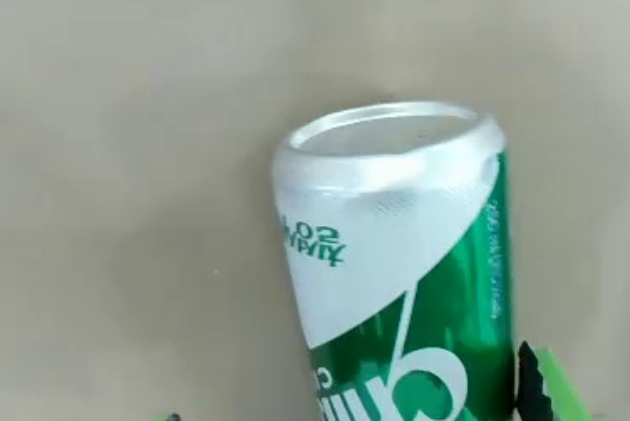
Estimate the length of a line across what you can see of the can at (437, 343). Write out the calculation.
Actual size ≈ 4.5 cm
Opposite edges: (309, 349), (512, 340)
Size in the image = sqrt((512 - 309)^2 + (349 - 340)^2) = 203 px
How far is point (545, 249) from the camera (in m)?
0.174
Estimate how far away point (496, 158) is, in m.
0.115
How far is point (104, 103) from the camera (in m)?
0.148
